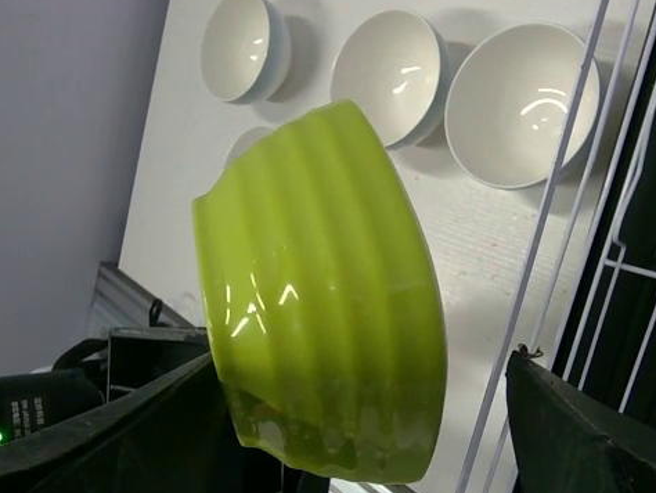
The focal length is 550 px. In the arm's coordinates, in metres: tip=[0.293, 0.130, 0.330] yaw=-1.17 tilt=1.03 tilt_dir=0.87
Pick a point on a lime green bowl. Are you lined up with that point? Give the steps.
Lime green bowl: pixel (321, 295)
Going straight down, the gripper lands at: (620, 327)
Offset right in the image ≈ 0.014 m (as if seen from straight overhead; perspective puts the point's pixel left of the landing spot)
Offset up in the image ≈ 0.019 m
Image right, in the arm's axes = (cos(yaw), sin(yaw)) = (cos(-1.17), sin(-1.17)) = (0.390, -0.921)
Image up, in the arm's axes = (-sin(yaw), cos(yaw)) = (0.921, 0.390)
Move = offset right · image right + offset up · image up = 0.014 · (0.390, -0.921) + 0.019 · (0.921, 0.390) = (0.023, -0.005) m
New position = tip + move = (0.293, 0.130) + (0.023, -0.005) = (0.316, 0.125) m
Distance to move = √(0.023² + (-0.005)²) = 0.024 m
Lined up (within 0.02 m)? 0.024 ≥ 0.02, so no
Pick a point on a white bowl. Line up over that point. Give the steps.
White bowl: pixel (508, 100)
Going straight down, the gripper lands at: (620, 327)
Offset right in the image ≈ -0.090 m
Offset up in the image ≈ 0.176 m
Image right, in the arm's axes = (cos(yaw), sin(yaw)) = (cos(-1.17), sin(-1.17)) = (0.390, -0.921)
Image up, in the arm's axes = (-sin(yaw), cos(yaw)) = (0.921, 0.390)
Move = offset right · image right + offset up · image up = -0.090 · (0.390, -0.921) + 0.176 · (0.921, 0.390) = (0.127, 0.152) m
New position = tip + move = (0.293, 0.130) + (0.127, 0.152) = (0.420, 0.282) m
Distance to move = √(0.127² + 0.152²) = 0.198 m
Lined up already (within 0.02 m)? 0.198 ≥ 0.02, so no
